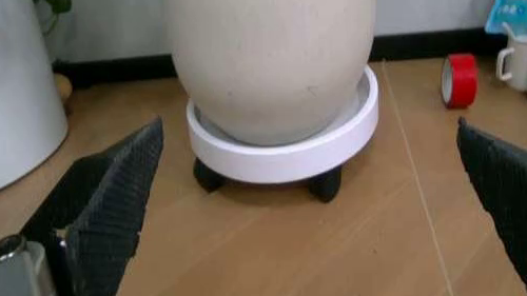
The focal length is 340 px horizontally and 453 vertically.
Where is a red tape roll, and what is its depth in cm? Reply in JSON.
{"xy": [457, 81], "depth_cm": 74.7}
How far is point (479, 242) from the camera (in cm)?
51.7
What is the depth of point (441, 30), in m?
0.99
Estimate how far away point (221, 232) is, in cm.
59.6
